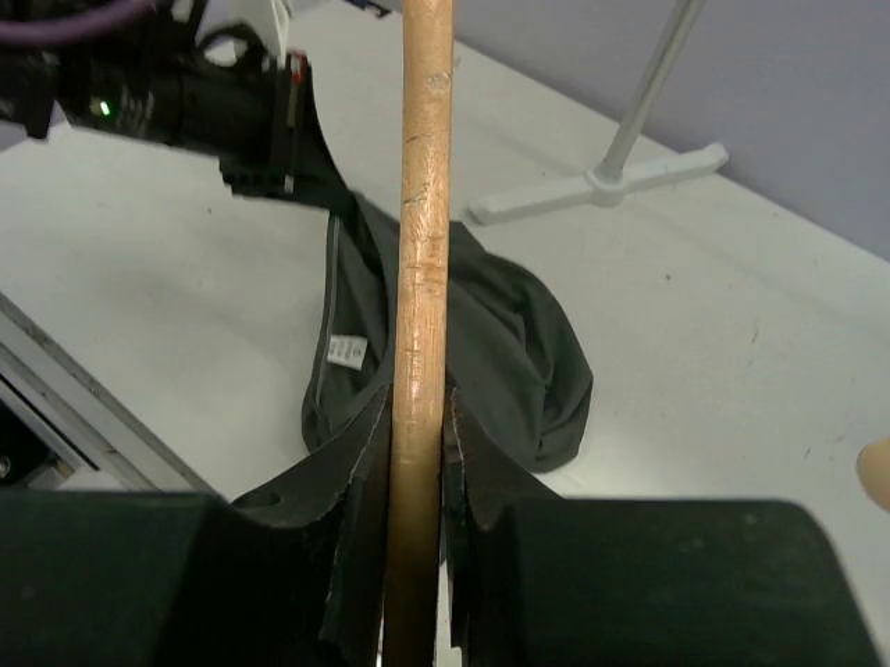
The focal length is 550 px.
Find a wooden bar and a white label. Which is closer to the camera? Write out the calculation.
Wooden bar: at (419, 402), depth ≈ 11.7 cm
White label: at (348, 350), depth ≈ 47.3 cm
Compare the depths: 11.7 < 47.3
Closer: wooden bar
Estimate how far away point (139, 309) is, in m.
0.54
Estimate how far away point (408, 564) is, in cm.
10.9
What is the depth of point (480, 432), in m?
0.11
